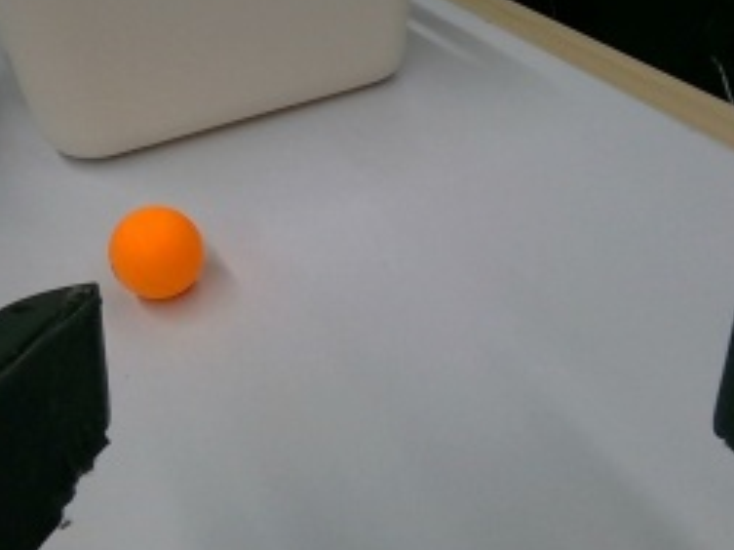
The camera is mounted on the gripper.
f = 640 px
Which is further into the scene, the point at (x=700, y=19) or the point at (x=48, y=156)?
point at (x=700, y=19)
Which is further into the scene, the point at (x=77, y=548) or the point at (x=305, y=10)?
point at (x=305, y=10)
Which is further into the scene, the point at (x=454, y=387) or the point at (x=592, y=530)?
point at (x=454, y=387)
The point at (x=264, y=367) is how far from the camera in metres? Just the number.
0.253
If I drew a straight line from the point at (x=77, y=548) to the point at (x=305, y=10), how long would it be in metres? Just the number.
0.294
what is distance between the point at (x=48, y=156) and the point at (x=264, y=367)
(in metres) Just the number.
0.207
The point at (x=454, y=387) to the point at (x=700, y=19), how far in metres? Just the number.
1.328
